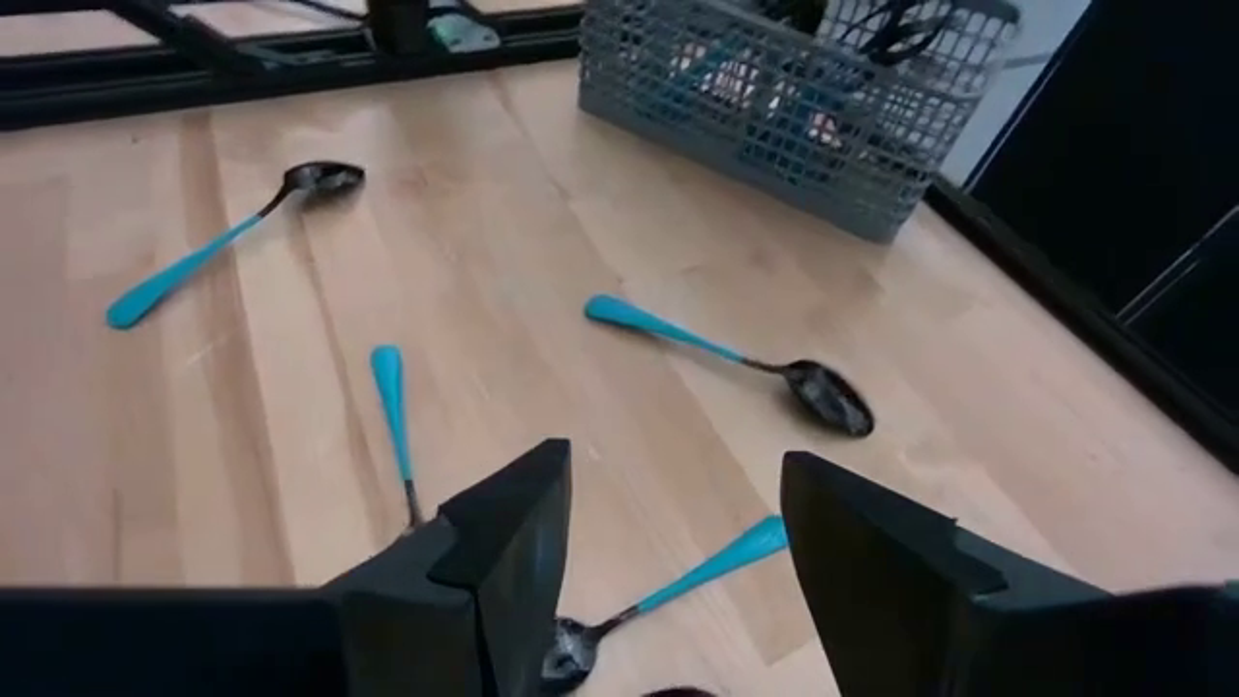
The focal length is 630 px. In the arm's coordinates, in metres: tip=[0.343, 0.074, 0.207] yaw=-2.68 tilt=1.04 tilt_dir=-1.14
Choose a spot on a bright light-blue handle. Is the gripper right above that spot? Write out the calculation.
Bright light-blue handle: at (136, 303)
Going straight down, the gripper lands: below the image
Error right in the image: about -0.301 m
Error up in the image: about 0.206 m
Image right, in the arm's axes = (cos(yaw), sin(yaw)) = (cos(-2.68), sin(-2.68)) = (-0.895, -0.445)
Image up, in the arm's axes = (-sin(yaw), cos(yaw)) = (0.445, -0.895)
Move = error right * image right + error up * image up = -0.301 * (-0.895, -0.445) + 0.206 * (0.445, -0.895) = (0.361, -0.050) m
New position = tip + move = (0.343, 0.074) + (0.361, -0.050) = (0.704, 0.024) m
Distance to move = sqrt(0.361^2 + (-0.050)^2) = 0.364 m
Lined up (within 0.02 m)? 0.364 >= 0.02, so no
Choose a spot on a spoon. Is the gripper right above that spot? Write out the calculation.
Spoon: at (324, 181)
Going straight down, the gripper lands: below the image
Error right in the image: about -0.225 m
Error up in the image: about 0.332 m
Image right, in the arm's axes = (cos(yaw), sin(yaw)) = (cos(-2.68), sin(-2.68)) = (-0.895, -0.445)
Image up, in the arm's axes = (-sin(yaw), cos(yaw)) = (0.445, -0.895)
Move = error right * image right + error up * image up = -0.225 * (-0.895, -0.445) + 0.332 * (0.445, -0.895) = (0.349, -0.197) m
New position = tip + move = (0.343, 0.074) + (0.349, -0.197) = (0.692, -0.123) m
Distance to move = sqrt(0.349^2 + (-0.197)^2) = 0.401 m
Lined up (within 0.02 m)? 0.401 >= 0.02, so no
